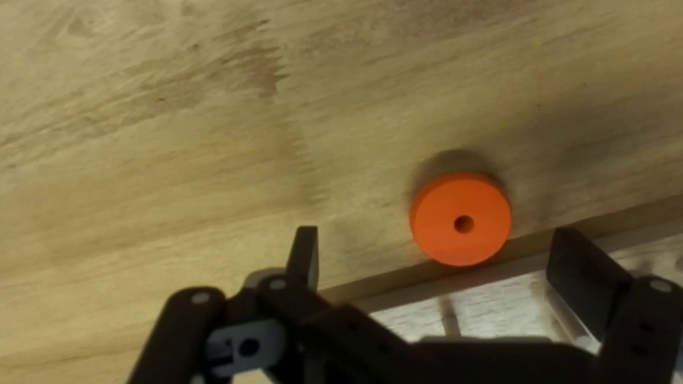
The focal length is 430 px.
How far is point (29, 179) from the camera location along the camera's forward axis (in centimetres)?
17.8

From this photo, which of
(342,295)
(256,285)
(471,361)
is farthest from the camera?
(342,295)

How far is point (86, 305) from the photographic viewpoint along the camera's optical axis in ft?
0.647

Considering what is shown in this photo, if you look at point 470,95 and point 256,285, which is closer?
point 256,285

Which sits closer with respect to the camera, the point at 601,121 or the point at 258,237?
the point at 601,121

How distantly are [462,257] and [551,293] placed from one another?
37 millimetres

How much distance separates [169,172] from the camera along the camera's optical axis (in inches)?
6.78

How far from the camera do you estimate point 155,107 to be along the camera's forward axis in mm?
164

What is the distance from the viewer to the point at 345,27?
14.9 centimetres

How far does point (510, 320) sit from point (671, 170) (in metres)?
0.081

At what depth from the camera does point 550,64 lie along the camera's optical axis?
0.485 feet

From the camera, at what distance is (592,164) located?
0.158 m

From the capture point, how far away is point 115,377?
211mm

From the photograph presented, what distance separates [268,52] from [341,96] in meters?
0.030

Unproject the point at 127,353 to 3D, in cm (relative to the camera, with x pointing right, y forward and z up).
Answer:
(-10.0, 20.5, -7.6)

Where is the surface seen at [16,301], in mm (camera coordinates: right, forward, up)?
(-147, 199, -50)

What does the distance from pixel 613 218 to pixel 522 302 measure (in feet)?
0.157

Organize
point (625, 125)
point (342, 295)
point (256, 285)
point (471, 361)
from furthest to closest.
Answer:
1. point (342, 295)
2. point (625, 125)
3. point (256, 285)
4. point (471, 361)

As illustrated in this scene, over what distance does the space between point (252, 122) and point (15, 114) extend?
9.2 cm

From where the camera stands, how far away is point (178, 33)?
0.154m

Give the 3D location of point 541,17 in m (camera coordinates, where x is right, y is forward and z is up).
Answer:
(0.067, 0.143, 0.058)

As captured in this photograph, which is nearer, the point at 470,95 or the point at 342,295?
the point at 470,95

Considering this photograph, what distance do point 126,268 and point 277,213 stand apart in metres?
0.073
